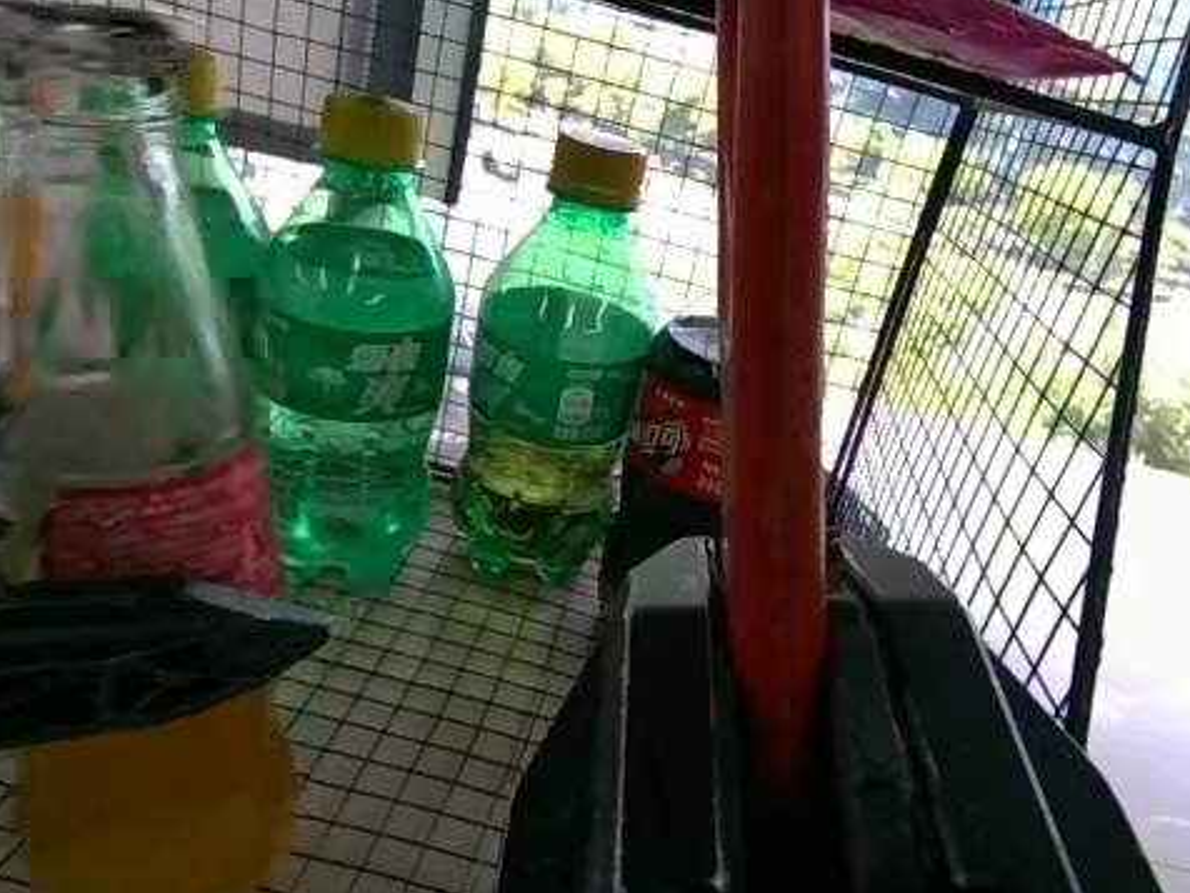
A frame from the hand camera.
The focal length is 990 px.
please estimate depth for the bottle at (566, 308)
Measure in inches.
12.7
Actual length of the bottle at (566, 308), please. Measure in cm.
16.0
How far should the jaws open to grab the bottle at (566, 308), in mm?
56
